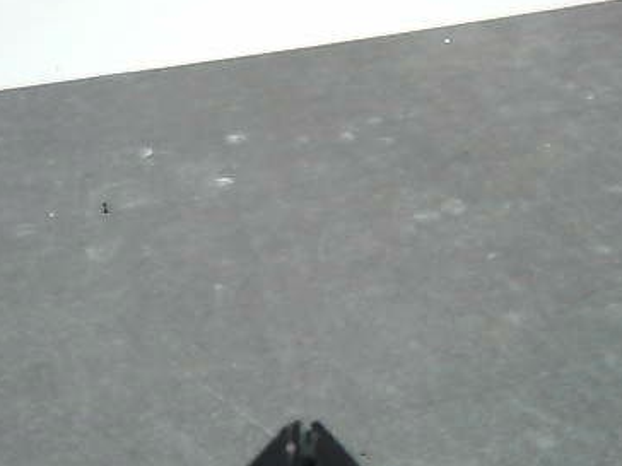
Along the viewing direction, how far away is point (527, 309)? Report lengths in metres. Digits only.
0.358
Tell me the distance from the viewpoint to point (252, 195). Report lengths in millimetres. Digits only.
487
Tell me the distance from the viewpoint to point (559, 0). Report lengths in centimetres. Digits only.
81.1
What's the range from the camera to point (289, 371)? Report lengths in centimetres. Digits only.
33.1
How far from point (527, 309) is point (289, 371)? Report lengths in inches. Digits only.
4.5
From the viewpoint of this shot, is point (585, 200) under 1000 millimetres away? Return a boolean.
true
